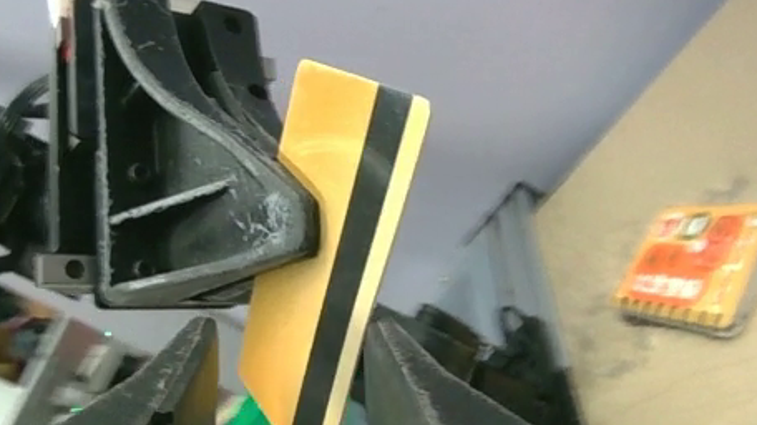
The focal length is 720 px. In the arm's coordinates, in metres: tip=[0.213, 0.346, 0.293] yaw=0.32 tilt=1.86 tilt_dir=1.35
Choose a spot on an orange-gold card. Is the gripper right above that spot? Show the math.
Orange-gold card: at (354, 122)
Going straight down, the gripper lands at: (328, 348)
Error right in the picture ≈ 0.041 m
Error up in the picture ≈ 0.016 m
Picture right, in the arm's axes = (cos(yaw), sin(yaw)) = (cos(0.32), sin(0.32)) = (0.949, 0.315)
Picture up, in the arm's axes = (-sin(yaw), cos(yaw)) = (-0.315, 0.949)
Move = error right · picture right + error up · picture up = 0.041 · (0.949, 0.315) + 0.016 · (-0.315, 0.949) = (0.034, 0.028) m
New position = tip + move = (0.213, 0.346) + (0.034, 0.028) = (0.247, 0.374) m
Length of the move = √(0.034² + 0.028²) = 0.044 m
Lined up (within 0.02 m)? 0.044 ≥ 0.02, so no
